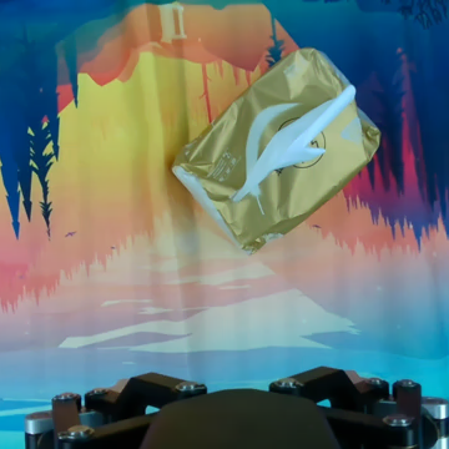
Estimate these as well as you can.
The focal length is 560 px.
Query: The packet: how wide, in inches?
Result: It's about 5.1 inches across.
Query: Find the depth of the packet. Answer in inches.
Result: It's roughly 13.9 inches from the lens.
